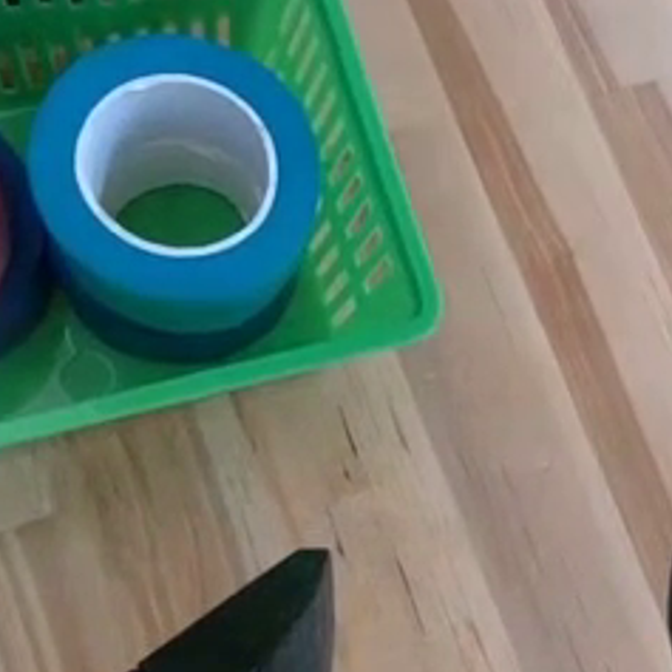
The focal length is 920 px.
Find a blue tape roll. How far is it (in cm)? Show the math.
Pixel: (168, 112)
Endpoints: (142, 38), (216, 332)
Span in pixels = √((216 - 142)² + (332 - 38)²) = 303 px
Physical span ≈ 6.5 cm
Depth = focal length · physical span / span in pixels = 920 · 6.5 / 303 = 19.7 cm
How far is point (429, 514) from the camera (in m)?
0.243
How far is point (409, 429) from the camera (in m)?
0.247
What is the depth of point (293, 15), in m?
0.218
